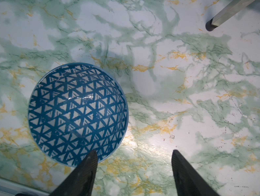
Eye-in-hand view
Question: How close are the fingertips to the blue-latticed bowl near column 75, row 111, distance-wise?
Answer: 12.3 centimetres

